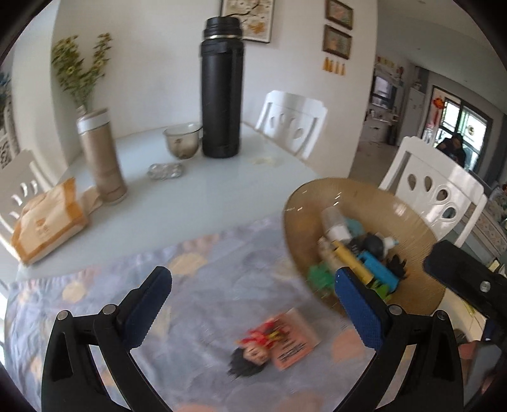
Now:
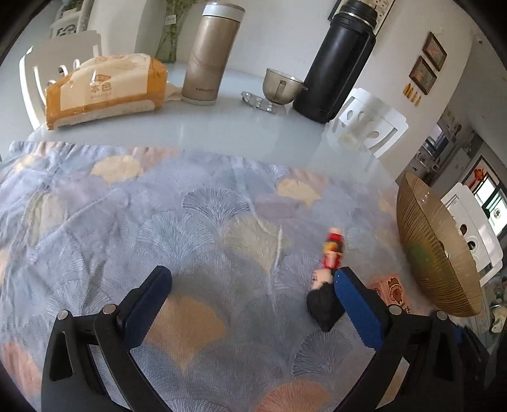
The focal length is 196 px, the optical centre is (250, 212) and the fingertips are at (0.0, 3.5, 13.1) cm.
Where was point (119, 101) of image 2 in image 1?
[59, 233]
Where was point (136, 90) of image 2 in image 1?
[64, 222]
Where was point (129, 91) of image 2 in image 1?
[61, 224]
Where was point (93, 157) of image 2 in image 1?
[59, 286]
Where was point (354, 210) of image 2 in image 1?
[245, 256]
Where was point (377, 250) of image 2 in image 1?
[272, 289]
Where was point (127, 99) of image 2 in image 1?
[64, 230]
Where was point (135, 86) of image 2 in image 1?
[62, 220]
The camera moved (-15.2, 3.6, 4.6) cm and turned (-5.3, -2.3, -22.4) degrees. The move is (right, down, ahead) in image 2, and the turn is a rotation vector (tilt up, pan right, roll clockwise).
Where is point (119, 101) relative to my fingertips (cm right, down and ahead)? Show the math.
Same point in image 1: (59, 233)
Lens distortion: too large to triangulate
Depth ≈ 19.2 cm
Right of the camera ≈ -18.3 cm
Down from the camera ≈ -15.4 cm
Offset = (right, down, depth) − fingertips = (-18.3, -15.4, 19.2) − (0.0, 3.5, 13.1) = (-18.3, -18.9, 6.1) cm
Is that point where the fingertips would close? no
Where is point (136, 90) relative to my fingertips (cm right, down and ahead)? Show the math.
Same point in image 1: (64, 222)
Lens distortion: too large to triangulate
Depth ≈ 19.7 cm
Right of the camera ≈ -15.9 cm
Down from the camera ≈ -16.8 cm
Offset = (right, down, depth) − fingertips = (-15.9, -16.8, 19.7) − (0.0, 3.5, 13.1) = (-15.9, -20.3, 6.6) cm
Is that point where the fingertips would close? no
